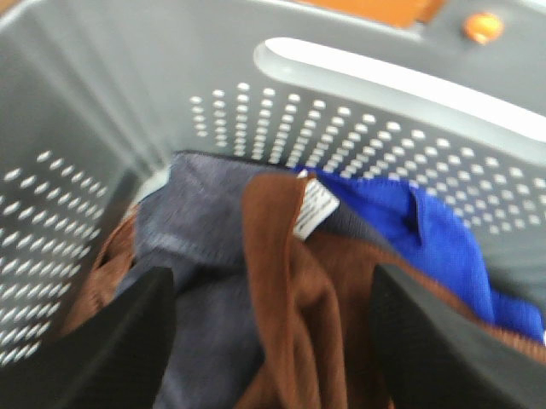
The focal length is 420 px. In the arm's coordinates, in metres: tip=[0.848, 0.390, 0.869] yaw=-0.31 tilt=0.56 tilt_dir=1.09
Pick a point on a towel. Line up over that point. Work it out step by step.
Towel: at (286, 290)
Spot straight below the gripper: (254, 287)
Offset right in the image ≈ 0.012 m
Offset up in the image ≈ 0.000 m
Image right, in the arm's axes = (cos(yaw), sin(yaw)) = (cos(-0.31), sin(-0.31)) = (0.952, -0.305)
Image up, in the arm's axes = (-sin(yaw), cos(yaw)) = (0.305, 0.952)
Move = offset right × image right + offset up × image up = 0.012 × (0.952, -0.305) + 0.000 × (0.305, 0.952) = (0.011, -0.004) m
Target = tip + move = (0.848, 0.390) + (0.011, -0.004) = (0.859, 0.386) m
Length of the move = √(0.011² + (-0.004)²) = 0.012 m
Lined up before moving (within 0.02 m)? 0.012 < 0.02, so yes
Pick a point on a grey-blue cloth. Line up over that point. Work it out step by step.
Grey-blue cloth: at (200, 247)
Spot straight below the gripper: (254, 287)
Offset right in the image ≈ -0.024 m
Offset up in the image ≈ 0.018 m
Image right, in the arm's axes = (cos(yaw), sin(yaw)) = (cos(-0.31), sin(-0.31)) = (0.952, -0.305)
Image up, in the arm's axes = (-sin(yaw), cos(yaw)) = (0.305, 0.952)
Move = offset right × image right + offset up × image up = -0.024 × (0.952, -0.305) + 0.018 × (0.305, 0.952) = (-0.017, 0.024) m
Target = tip + move = (0.848, 0.390) + (-0.017, 0.024) = (0.831, 0.414) m
Length of the move = √((-0.017)² + 0.024²) = 0.029 m
Lined up before moving (within 0.02 m)? 0.029 ≥ 0.02, so no
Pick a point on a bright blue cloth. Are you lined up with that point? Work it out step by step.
Bright blue cloth: at (435, 225)
Spot straight below the gripper: (254, 287)
Offset right in the image ≈ 0.098 m
Offset up in the image ≈ 0.031 m
Image right, in the arm's axes = (cos(yaw), sin(yaw)) = (cos(-0.31), sin(-0.31)) = (0.952, -0.305)
Image up, in the arm's axes = (-sin(yaw), cos(yaw)) = (0.305, 0.952)
Move = offset right × image right + offset up × image up = 0.098 × (0.952, -0.305) + 0.031 × (0.305, 0.952) = (0.103, 0.000) m
Target = tip + move = (0.848, 0.390) + (0.103, 0.000) = (0.951, 0.390) m
Length of the move = √(0.103² + 0.000²) = 0.103 m
Lined up (within 0.02 m)? 0.103 ≥ 0.02, so no
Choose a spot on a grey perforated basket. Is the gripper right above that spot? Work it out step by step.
Grey perforated basket: at (358, 112)
Spot straight below the gripper: (254, 287)
Offset right in the image ≈ 0.036 m
Offset up in the image ≈ 0.067 m
Image right, in the arm's axes = (cos(yaw), sin(yaw)) = (cos(-0.31), sin(-0.31)) = (0.952, -0.305)
Image up, in the arm's axes = (-sin(yaw), cos(yaw)) = (0.305, 0.952)
Move = offset right × image right + offset up × image up = 0.036 × (0.952, -0.305) + 0.067 × (0.305, 0.952) = (0.055, 0.053) m
Target = tip + move = (0.848, 0.390) + (0.055, 0.053) = (0.903, 0.443) m
Length of the move = √(0.055² + 0.053²) = 0.076 m
Lined up (within 0.02 m)? 0.076 ≥ 0.02, so no
